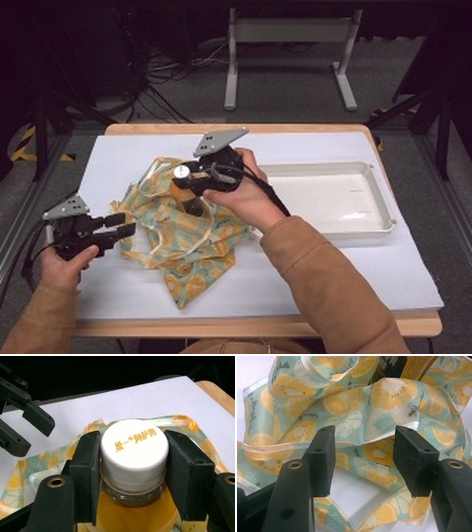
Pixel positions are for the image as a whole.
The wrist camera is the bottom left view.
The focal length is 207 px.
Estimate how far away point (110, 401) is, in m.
0.412
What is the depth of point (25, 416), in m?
0.236
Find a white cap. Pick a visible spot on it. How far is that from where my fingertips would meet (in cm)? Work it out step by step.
Where the fingertips would meet: pixel (130, 444), depth ≈ 11.2 cm
White cap: pixel (132, 444), depth ≈ 9.2 cm
Forward = object depth - fingertip depth = 9.2 - 11.2 = -2.0 cm
Right of the fingertips ≈ -0.1 cm
Down from the fingertips ≈ -0.1 cm
Straight-line distance = √(forward² + right² + down²) = √((-2.0)² + (-0.1)² + (-0.1)²) = 2.0 cm
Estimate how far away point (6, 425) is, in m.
0.191
